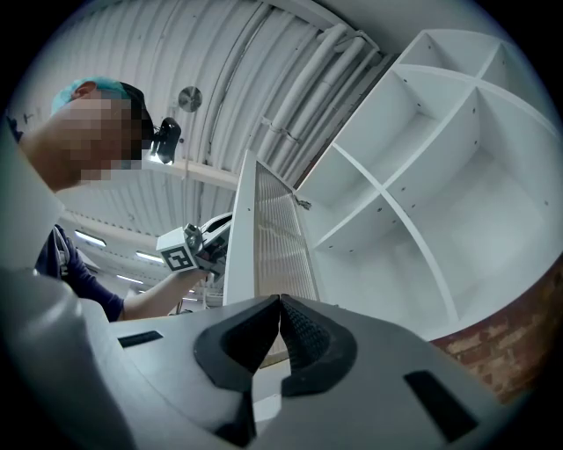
The point at (x=317, y=149) sits deeper in the scene than the point at (x=405, y=206), by 77.6 centimeters.
The picture puts the point at (x=326, y=216) at a depth of 63.0 centimeters.
The point at (x=321, y=210) is at a depth of 64.2 centimeters.
